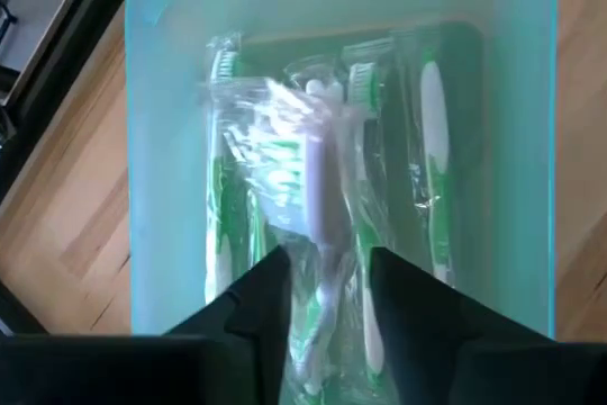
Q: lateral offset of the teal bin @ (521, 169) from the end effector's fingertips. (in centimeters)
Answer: Right by 11.1 cm.
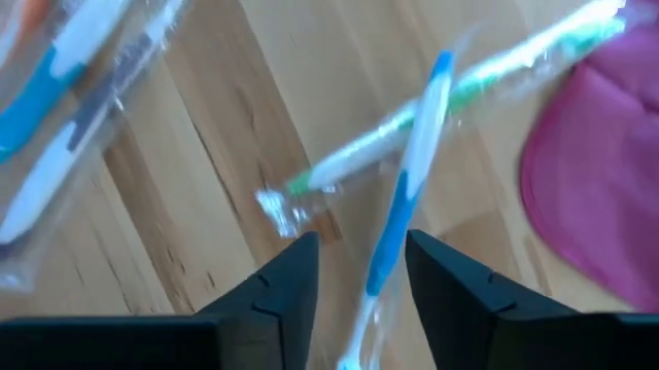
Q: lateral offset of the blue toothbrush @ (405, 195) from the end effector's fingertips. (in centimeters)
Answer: Right by 1.9 cm.
